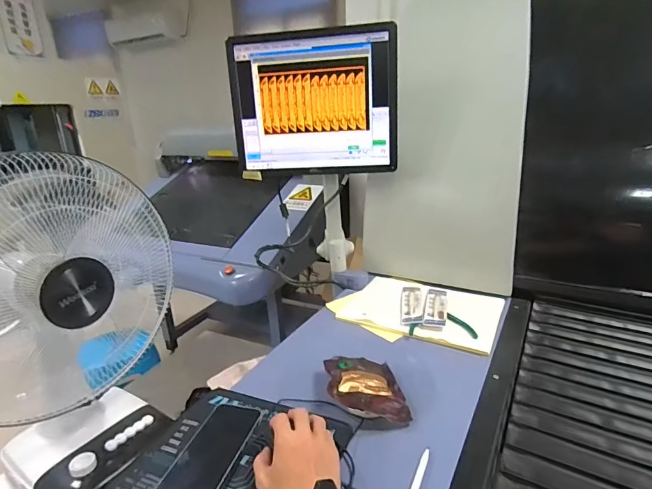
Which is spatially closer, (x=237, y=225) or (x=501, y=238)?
(x=501, y=238)

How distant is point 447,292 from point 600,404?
0.371 meters

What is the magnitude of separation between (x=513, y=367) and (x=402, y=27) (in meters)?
1.470

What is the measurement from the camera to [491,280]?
0.925 metres

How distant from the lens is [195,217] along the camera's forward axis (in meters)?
1.879

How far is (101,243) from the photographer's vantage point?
0.806m

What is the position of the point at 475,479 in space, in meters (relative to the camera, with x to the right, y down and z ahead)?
(0.181, 0.284, 0.484)

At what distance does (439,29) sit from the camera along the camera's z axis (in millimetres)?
1050

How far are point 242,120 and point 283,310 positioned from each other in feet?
3.808

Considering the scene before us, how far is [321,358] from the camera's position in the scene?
2.374 ft

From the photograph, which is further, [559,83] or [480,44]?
[480,44]

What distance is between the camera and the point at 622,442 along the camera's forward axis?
53.6cm

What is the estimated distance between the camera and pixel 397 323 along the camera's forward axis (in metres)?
0.810

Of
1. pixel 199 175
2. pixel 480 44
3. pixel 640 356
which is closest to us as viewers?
pixel 640 356

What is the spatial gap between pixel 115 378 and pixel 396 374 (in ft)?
1.879

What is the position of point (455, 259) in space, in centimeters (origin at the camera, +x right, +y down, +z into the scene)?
(31.6, 3.7, 97.7)

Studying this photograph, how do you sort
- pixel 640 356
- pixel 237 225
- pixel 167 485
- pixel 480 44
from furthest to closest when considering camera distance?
pixel 237 225 → pixel 480 44 → pixel 640 356 → pixel 167 485

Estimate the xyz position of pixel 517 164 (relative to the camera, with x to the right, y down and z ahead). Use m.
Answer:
(0.416, -0.174, 0.865)

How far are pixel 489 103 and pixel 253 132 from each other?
0.539 metres

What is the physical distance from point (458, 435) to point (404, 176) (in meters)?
0.624

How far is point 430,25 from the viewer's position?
1.075 meters

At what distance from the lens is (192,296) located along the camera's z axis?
2458 millimetres

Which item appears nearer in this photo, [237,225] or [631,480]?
[631,480]
